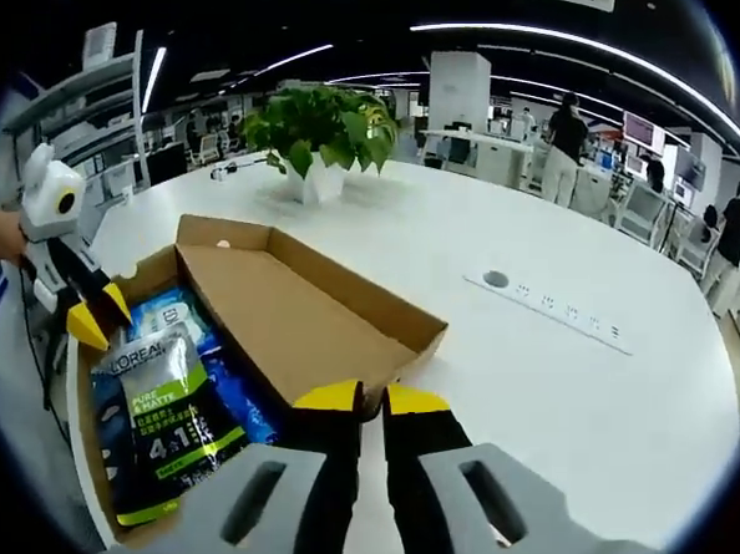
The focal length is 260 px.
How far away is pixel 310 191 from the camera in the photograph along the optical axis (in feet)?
1.91

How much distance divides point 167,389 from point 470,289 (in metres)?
0.35

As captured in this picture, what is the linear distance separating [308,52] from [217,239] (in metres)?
6.13

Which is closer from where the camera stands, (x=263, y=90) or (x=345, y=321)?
(x=345, y=321)

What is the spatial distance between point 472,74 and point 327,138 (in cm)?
543.2

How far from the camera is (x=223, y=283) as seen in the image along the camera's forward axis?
22.9cm

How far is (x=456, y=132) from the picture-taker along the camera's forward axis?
124.05 inches

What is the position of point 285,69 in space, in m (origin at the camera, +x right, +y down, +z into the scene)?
(-2.097, -5.110, 4.726)

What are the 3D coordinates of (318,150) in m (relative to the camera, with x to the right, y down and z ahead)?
(-0.108, -0.263, 0.494)

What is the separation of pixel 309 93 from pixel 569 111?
250.2cm

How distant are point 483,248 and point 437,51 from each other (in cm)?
584.3

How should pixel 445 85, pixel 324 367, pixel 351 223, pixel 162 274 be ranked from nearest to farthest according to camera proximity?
pixel 324 367, pixel 162 274, pixel 351 223, pixel 445 85

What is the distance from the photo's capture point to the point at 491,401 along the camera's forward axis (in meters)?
0.20

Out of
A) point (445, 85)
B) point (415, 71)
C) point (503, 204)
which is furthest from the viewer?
point (415, 71)

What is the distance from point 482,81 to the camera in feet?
12.93

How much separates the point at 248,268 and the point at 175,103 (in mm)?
7157

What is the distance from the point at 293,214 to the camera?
55.0cm

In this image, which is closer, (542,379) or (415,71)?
(542,379)

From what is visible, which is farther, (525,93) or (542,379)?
(525,93)

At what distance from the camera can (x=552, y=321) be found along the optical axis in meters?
0.28

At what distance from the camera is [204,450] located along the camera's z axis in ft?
0.36

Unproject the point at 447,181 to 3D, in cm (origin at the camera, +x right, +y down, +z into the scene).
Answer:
(25.2, -30.9, 78.3)

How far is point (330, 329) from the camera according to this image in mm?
226
